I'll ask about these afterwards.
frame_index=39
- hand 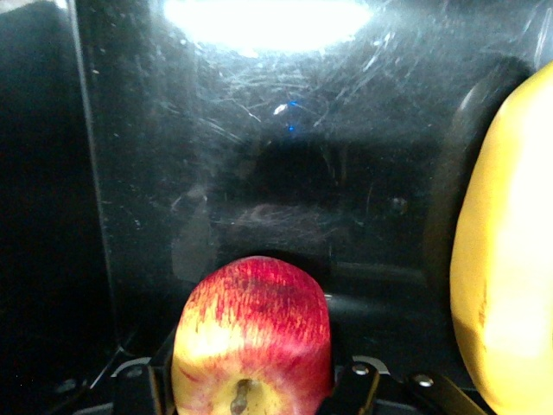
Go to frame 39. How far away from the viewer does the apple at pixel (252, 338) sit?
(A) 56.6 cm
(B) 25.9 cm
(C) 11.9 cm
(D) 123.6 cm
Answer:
C
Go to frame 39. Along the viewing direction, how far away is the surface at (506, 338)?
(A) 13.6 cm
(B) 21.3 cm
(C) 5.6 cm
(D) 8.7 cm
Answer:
A
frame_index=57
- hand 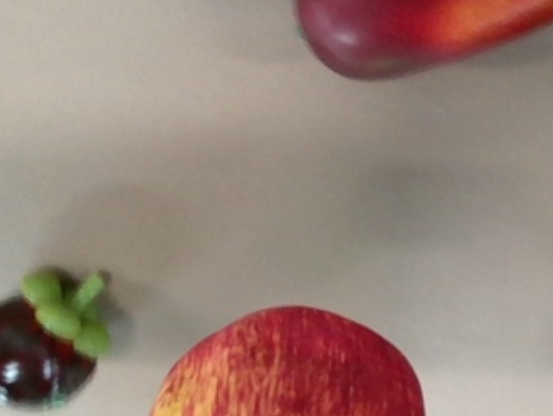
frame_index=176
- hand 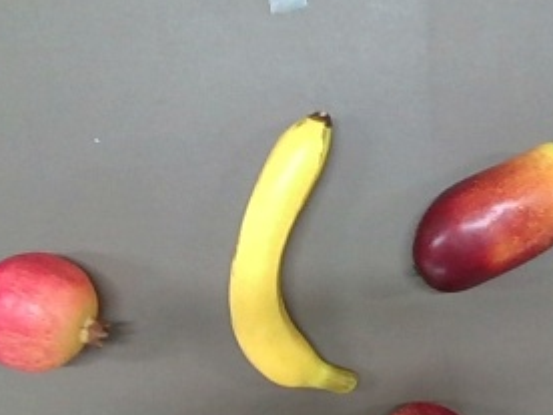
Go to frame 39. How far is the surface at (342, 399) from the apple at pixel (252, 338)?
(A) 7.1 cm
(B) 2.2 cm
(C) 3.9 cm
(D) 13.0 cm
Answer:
C
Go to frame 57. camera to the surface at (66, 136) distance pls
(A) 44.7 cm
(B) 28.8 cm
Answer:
B
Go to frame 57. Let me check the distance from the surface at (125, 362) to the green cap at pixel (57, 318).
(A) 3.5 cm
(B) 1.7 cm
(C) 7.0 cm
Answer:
C
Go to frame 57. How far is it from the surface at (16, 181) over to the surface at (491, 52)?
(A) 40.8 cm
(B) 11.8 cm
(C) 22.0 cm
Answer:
C
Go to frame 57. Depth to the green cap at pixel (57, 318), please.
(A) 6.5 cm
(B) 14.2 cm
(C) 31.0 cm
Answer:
C
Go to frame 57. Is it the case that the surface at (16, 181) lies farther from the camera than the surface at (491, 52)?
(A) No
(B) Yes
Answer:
B
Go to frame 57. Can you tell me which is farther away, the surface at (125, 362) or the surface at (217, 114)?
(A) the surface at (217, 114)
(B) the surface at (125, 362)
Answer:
B
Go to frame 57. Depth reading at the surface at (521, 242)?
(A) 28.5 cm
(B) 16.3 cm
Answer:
A
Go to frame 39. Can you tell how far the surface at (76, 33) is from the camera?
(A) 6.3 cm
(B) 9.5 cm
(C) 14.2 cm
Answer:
C
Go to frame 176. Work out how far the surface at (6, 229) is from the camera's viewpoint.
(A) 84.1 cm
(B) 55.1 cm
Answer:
B
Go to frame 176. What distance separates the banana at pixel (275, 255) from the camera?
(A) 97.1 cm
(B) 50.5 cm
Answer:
B
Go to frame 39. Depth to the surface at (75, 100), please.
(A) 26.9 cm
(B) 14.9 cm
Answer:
B
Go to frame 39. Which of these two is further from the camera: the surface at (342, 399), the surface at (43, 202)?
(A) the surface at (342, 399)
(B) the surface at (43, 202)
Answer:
B
